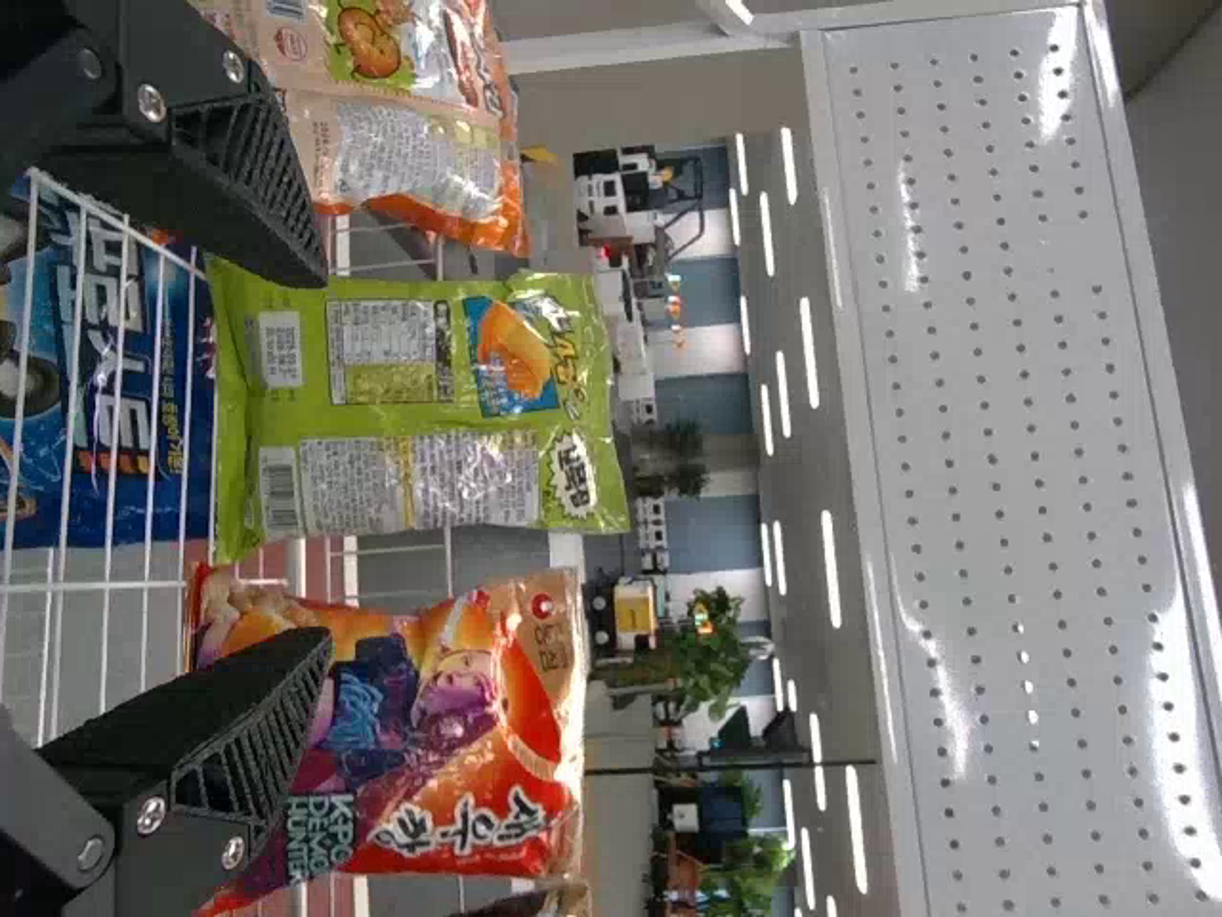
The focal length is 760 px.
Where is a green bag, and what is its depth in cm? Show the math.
Position in the image: (384, 409)
Endpoints: (219, 409), (608, 396)
Span in pixels = √((608 - 219)² + (409 - 396)²) = 389 px
Physical span ≈ 22.0 cm
Depth = focal length × physical span / span in pixels = 760 × 22.0 / 389 = 43.0 cm
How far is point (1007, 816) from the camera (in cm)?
40.1
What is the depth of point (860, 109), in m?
0.468
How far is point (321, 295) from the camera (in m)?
0.393
